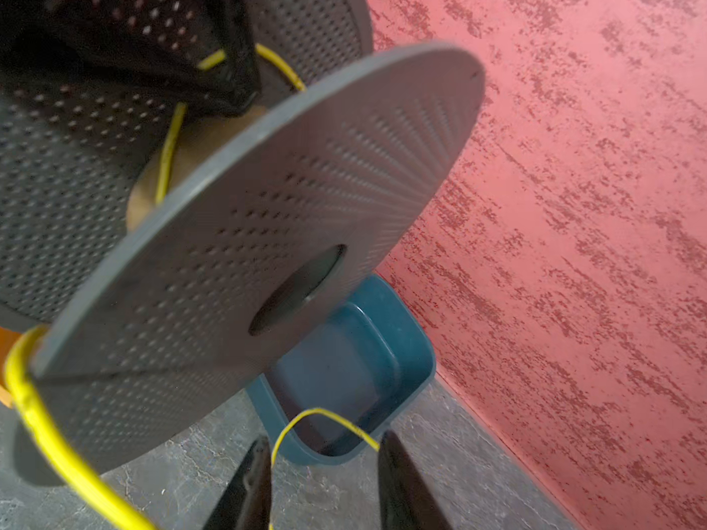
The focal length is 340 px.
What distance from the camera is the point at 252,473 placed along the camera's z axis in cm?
7.6

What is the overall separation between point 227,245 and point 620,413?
0.555 metres

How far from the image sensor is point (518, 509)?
0.477m

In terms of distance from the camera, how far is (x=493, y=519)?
0.446 meters

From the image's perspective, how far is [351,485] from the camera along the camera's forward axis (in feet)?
1.208

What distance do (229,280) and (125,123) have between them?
0.063 metres

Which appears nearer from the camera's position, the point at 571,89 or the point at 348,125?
the point at 348,125

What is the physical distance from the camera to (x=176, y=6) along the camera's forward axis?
8.7cm

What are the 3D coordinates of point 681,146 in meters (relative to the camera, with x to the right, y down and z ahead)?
(0.293, -0.101, 0.338)

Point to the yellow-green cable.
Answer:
[88, 483]

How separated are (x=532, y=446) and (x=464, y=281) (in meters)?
0.267

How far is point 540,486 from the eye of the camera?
0.524 metres

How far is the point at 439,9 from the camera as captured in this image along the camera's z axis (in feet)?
1.248

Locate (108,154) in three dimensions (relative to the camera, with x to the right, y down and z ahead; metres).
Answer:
(-0.080, -0.034, 0.103)

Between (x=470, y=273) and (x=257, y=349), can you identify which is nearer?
(x=257, y=349)

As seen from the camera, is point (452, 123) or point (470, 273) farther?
point (470, 273)

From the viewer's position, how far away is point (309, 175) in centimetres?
7.6

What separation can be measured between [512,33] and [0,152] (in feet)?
1.384
